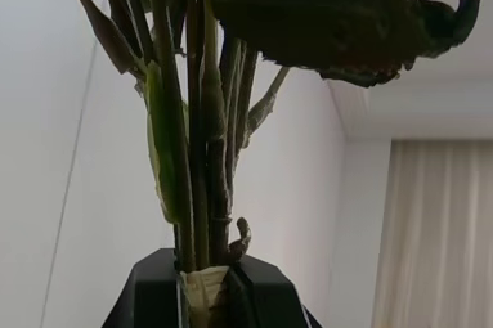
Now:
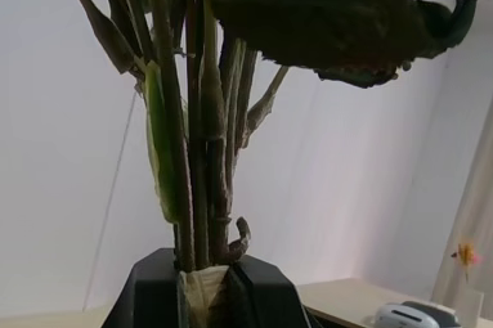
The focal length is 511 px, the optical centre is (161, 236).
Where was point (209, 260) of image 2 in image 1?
on the gripper
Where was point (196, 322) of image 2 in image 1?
on the gripper
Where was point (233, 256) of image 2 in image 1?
on the gripper
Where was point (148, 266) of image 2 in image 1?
on the gripper
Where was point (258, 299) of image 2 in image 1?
on the gripper
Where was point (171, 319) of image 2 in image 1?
on the gripper
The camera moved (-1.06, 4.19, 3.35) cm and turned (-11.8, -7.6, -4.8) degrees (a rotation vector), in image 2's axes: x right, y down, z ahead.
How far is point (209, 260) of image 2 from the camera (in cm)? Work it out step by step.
Same point in image 1: it moves with the camera, so can't triangulate
Depth by eye ≈ 9.1 cm
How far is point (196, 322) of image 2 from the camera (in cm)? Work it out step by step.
Same point in image 1: it moves with the camera, so can't triangulate
Depth by eye ≈ 8.5 cm
